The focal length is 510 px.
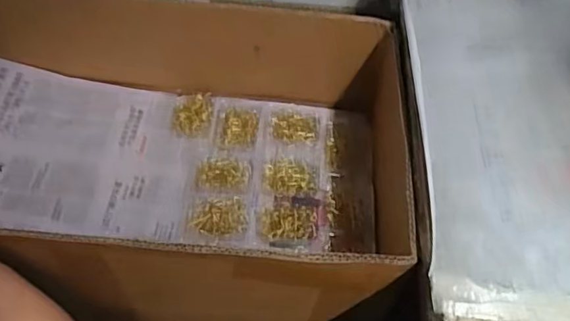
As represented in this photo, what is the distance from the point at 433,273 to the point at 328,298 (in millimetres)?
124

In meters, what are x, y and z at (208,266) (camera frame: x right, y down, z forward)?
(-0.069, 0.096, 0.463)

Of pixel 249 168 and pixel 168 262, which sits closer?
pixel 168 262

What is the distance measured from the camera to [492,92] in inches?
21.02

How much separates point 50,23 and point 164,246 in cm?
39.6

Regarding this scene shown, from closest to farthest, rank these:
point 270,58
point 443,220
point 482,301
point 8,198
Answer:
point 482,301 < point 443,220 < point 8,198 < point 270,58

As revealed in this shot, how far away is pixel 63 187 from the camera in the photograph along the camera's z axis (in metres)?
0.633

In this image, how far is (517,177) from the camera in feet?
1.554

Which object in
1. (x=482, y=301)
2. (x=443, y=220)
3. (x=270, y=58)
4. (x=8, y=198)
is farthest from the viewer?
(x=270, y=58)

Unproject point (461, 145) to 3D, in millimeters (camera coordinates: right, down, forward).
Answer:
(170, -15, 497)

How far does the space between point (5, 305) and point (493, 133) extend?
0.456 meters

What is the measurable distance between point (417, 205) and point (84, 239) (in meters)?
0.295

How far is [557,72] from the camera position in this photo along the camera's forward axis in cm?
55.3

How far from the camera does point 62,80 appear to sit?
0.727 metres

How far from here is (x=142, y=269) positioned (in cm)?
47.4

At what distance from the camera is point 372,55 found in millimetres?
656

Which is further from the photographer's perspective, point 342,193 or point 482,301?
point 342,193

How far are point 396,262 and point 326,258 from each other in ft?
0.198

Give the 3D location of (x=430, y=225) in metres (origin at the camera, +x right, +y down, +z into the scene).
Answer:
(0.127, 0.057, 0.450)

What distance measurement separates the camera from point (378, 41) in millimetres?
638

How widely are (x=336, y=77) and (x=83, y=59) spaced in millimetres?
350

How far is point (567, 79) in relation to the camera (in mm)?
546
